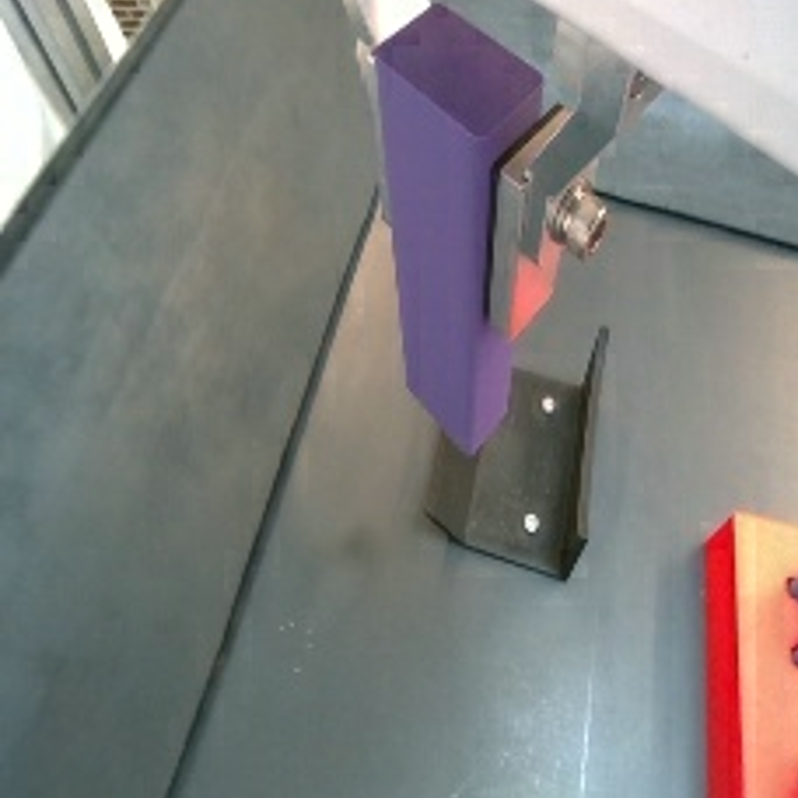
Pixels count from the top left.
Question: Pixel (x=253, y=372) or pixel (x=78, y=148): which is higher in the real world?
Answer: The one that's higher is pixel (x=78, y=148).

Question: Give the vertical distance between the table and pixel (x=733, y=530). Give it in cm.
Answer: Measured up from the table, pixel (x=733, y=530) is at 4.6 cm.

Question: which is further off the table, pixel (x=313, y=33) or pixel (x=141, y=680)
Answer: Of pixel (x=313, y=33) and pixel (x=141, y=680), pixel (x=313, y=33) is higher.

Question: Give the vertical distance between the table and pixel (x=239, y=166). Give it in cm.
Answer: Pixel (x=239, y=166) is 8.8 cm above the table.

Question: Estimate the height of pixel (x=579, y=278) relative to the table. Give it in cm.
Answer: Measured up from the table, pixel (x=579, y=278) is at 0.0 cm.

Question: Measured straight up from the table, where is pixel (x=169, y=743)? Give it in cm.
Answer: Relative to the table, the height of pixel (x=169, y=743) is 1.6 cm.

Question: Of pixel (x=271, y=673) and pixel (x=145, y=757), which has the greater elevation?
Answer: Of pixel (x=271, y=673) and pixel (x=145, y=757), pixel (x=145, y=757) is higher.

